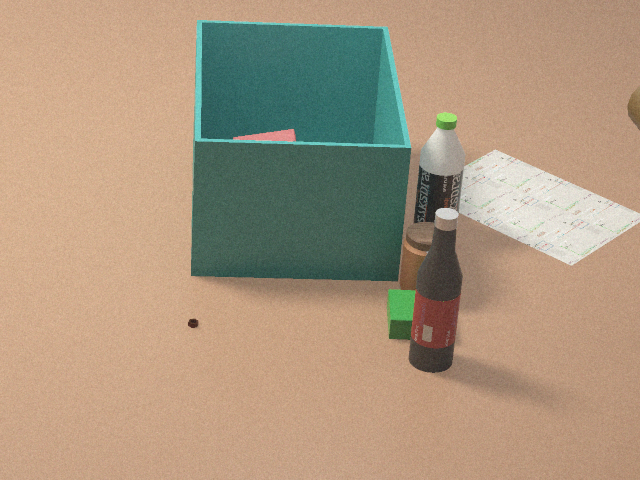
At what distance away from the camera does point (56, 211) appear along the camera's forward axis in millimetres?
2780

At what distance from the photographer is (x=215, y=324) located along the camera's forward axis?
2.546 metres

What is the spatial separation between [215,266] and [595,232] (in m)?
0.604

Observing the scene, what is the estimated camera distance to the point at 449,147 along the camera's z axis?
106.19 inches

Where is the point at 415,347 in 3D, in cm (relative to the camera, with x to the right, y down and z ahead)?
(12.8, 14.4, 247.2)

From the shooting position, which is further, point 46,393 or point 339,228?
point 339,228

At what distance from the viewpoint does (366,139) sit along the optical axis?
2.992m

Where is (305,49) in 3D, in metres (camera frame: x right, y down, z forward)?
(-0.023, -0.300, 2.903)

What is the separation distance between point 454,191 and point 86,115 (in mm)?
682

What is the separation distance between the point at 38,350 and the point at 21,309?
0.103m

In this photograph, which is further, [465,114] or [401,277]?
[465,114]

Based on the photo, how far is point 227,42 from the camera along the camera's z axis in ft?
9.480

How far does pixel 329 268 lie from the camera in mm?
2653

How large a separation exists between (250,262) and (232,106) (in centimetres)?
39.6

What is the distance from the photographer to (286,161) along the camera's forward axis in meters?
2.558

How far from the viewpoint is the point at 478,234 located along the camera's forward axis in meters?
2.799

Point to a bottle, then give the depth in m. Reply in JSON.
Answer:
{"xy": [440, 171], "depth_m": 2.705}

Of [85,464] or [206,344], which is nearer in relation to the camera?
[85,464]
